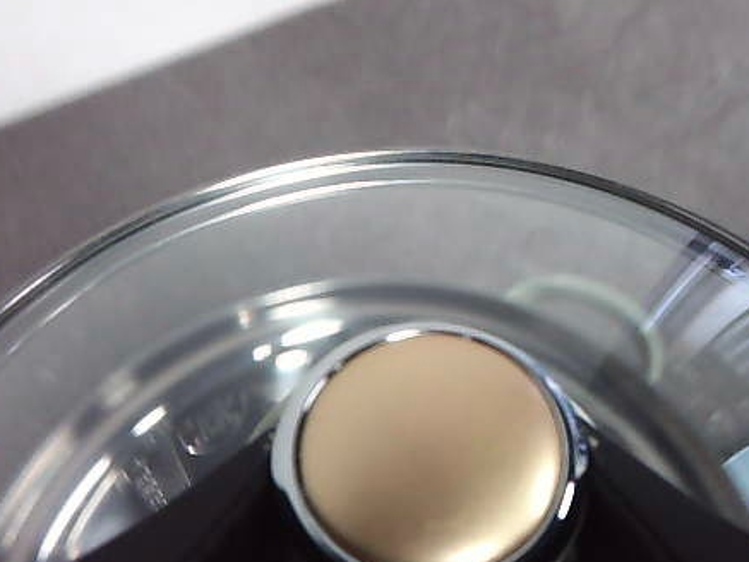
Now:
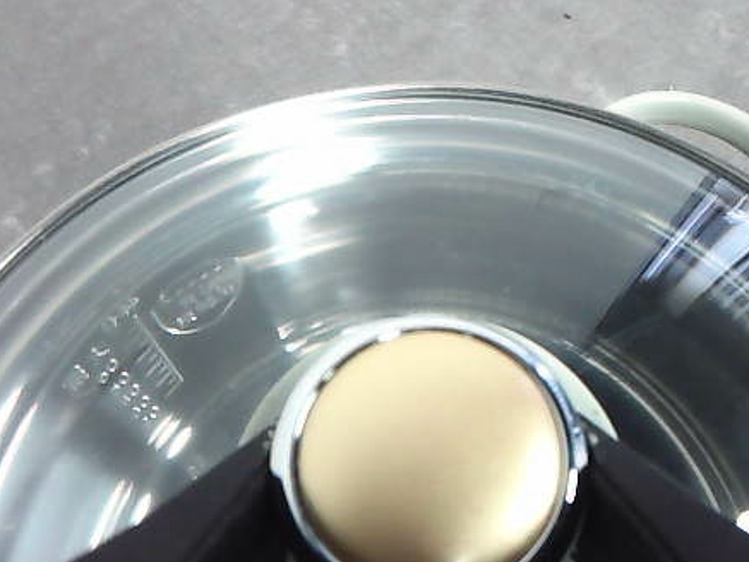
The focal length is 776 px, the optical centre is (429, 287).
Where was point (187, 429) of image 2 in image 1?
hidden
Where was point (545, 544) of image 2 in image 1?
moved
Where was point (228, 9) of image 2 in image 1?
hidden
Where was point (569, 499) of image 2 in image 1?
moved
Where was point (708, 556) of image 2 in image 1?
on the gripper
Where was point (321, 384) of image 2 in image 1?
moved
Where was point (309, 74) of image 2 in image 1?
[295, 251]
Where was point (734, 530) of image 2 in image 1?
on the gripper
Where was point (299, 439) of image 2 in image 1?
moved
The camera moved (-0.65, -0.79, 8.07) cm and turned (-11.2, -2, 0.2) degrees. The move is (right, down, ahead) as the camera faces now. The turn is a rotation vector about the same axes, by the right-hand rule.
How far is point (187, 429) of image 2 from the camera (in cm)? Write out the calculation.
In image 1: hidden, so can't triangulate
Depth ≈ 20.9 cm
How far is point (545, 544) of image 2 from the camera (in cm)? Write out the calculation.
In image 1: it moved, so can't triangulate
Depth ≈ 9.8 cm
